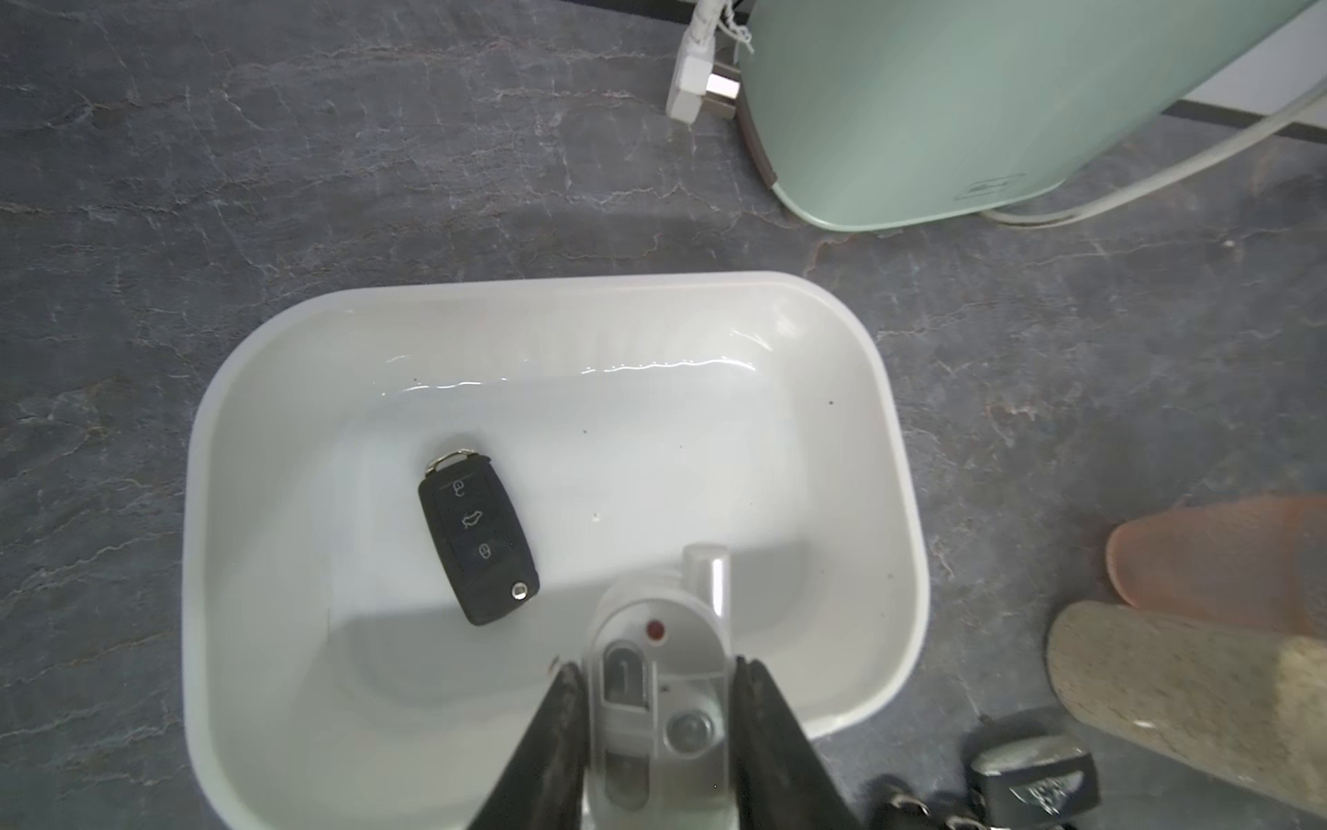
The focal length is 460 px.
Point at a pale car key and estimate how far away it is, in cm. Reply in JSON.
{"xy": [657, 647], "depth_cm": 8.5}
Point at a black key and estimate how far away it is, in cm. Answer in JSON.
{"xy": [477, 535], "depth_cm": 19.5}
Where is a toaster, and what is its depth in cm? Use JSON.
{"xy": [970, 108], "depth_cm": 19.3}
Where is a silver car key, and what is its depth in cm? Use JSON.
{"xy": [631, 678], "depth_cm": 8.6}
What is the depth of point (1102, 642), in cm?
23.7
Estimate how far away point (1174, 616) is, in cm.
22.5
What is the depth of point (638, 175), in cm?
26.1
